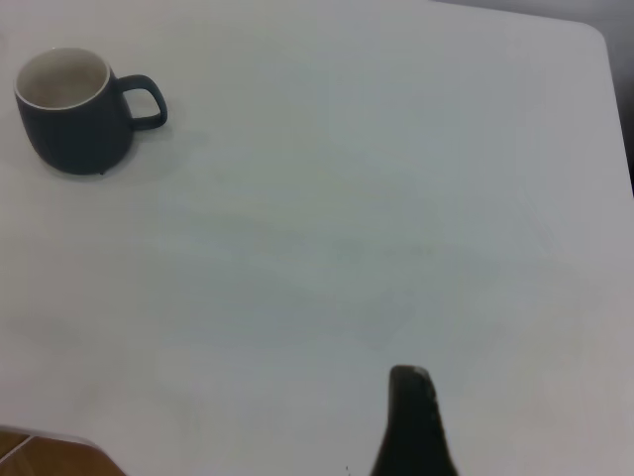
Find the real distance, not the image one, between the spot at (116, 93) and the spot at (502, 168). Answer: 0.364 m
Please give distance of the spot at (503, 177) from the spot at (495, 169). Answer: 0.011 m
Along the viewing direction, how far away is the spot at (502, 168)? Answer: 0.588 m
